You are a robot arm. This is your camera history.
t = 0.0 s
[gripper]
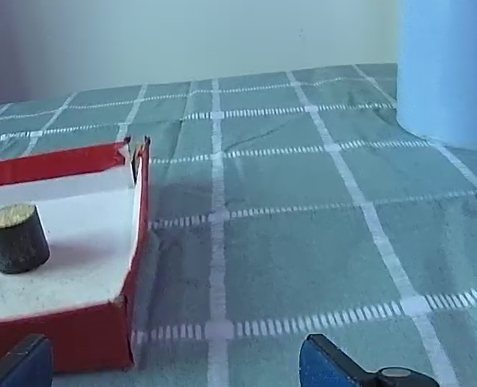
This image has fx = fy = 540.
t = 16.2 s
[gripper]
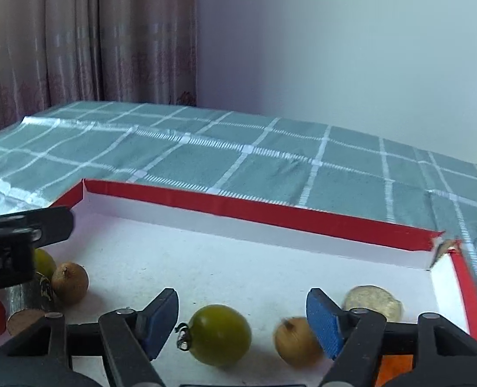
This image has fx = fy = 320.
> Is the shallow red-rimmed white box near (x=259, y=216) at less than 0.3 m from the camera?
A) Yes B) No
A
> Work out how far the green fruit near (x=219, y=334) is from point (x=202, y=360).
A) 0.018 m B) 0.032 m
A
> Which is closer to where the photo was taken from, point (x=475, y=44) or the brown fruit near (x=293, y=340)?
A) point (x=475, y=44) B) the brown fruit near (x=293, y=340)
B
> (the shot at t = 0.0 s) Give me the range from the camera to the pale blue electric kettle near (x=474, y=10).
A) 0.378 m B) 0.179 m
A
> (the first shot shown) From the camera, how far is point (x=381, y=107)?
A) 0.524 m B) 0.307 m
A
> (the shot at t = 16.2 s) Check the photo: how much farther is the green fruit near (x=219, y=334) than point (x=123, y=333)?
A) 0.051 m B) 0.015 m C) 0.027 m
A
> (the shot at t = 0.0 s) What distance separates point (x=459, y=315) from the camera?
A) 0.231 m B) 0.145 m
A
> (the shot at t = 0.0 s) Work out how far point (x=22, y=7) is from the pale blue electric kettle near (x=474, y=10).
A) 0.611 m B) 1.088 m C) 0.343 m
B
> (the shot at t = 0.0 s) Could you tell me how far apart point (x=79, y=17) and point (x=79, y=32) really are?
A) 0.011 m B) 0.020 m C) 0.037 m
C
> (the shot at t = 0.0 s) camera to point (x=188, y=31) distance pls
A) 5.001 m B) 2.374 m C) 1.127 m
C
